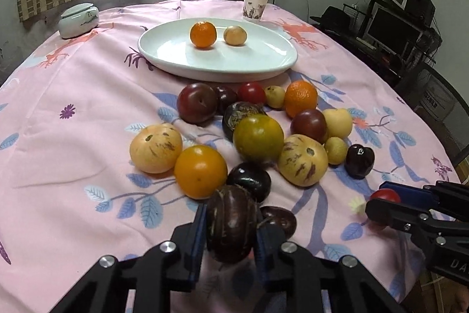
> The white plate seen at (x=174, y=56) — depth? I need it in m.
approx. 0.280 m
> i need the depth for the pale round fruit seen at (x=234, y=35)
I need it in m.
approx. 0.310 m
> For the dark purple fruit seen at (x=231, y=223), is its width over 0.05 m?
no
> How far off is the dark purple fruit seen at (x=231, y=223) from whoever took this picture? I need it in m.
approx. 0.091 m
